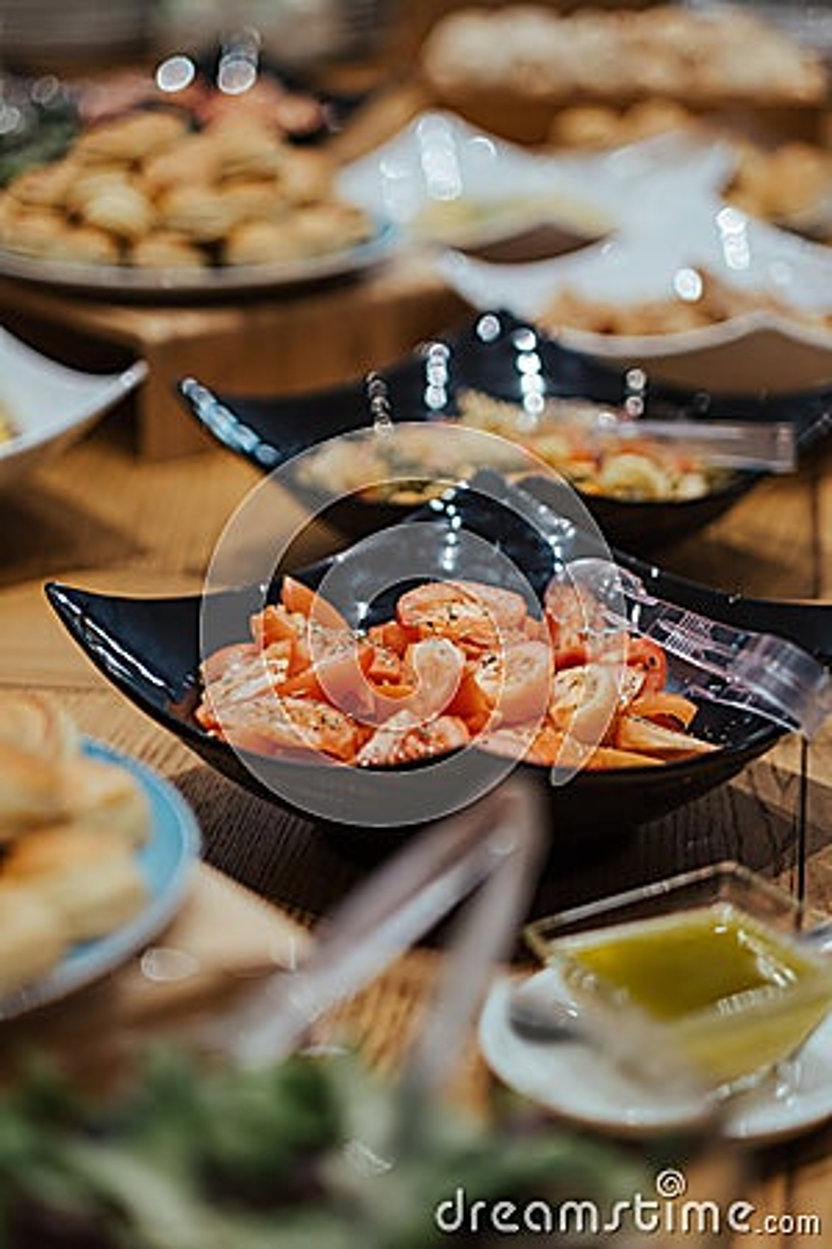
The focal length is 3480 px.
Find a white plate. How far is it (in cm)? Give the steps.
Pixel: (478, 184)
Opposite edges: (342, 170), (619, 201)
Span in pixels = √((619 - 342)² + (201 - 170)²) = 279 px
Physical span ≈ 18.5 cm
Distance from the camera = focal length · physical span / span in pixels = 3480 · 18.5 / 279 = 230.8 cm
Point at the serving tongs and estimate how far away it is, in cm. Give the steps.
Pixel: (686, 437)
Opposite edges: (542, 414), (794, 453)
Span in pixels = √((794 - 542)² + (453 - 414)²) = 255 px
Physical span ≈ 12.6 cm
Distance from the camera = focal length · physical span / span in pixels = 3480 · 12.6 / 255 = 172.0 cm
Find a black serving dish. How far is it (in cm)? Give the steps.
Pixel: (431, 534)
Opposite edges: (70, 634), (830, 650)
Span in pixels = √((830 - 70)² + (650 - 634)²) = 760 px
Physical span ≈ 30.7 cm
Distance from the camera = focal length · physical span / span in pixels = 3480 · 30.7 / 760 = 140.6 cm
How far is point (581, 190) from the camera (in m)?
2.31
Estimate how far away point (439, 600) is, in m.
1.42
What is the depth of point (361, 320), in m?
2.05
